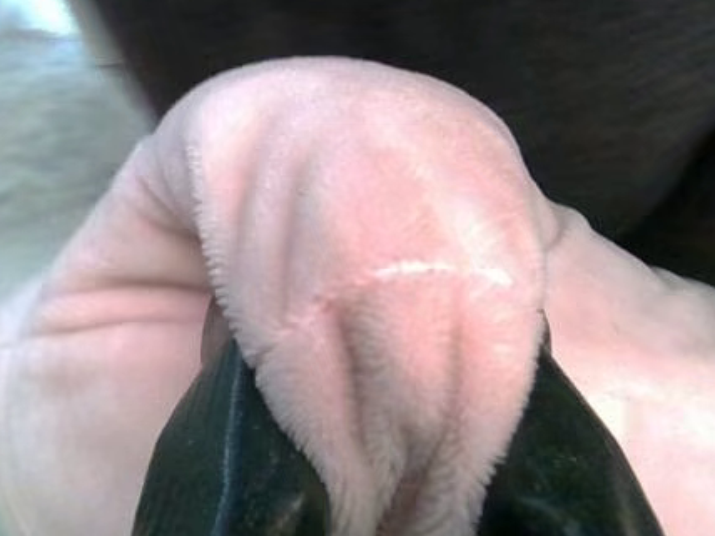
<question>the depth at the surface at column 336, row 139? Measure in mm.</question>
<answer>Approximately 69 millimeters</answer>
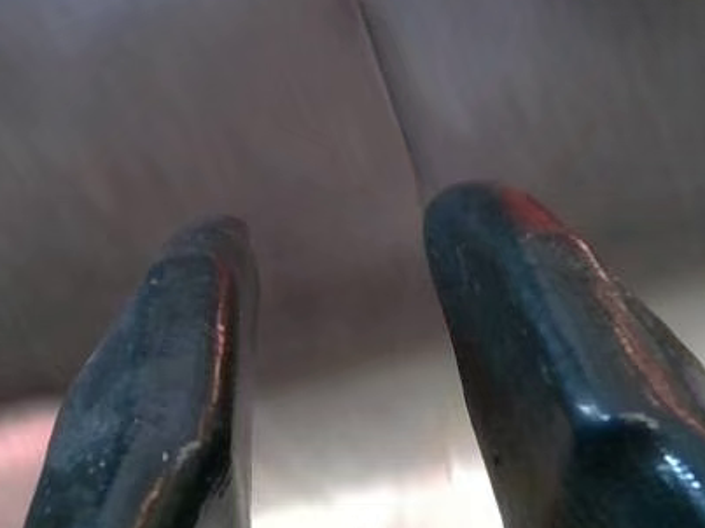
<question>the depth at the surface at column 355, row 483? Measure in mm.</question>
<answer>Approximately 753 millimeters</answer>
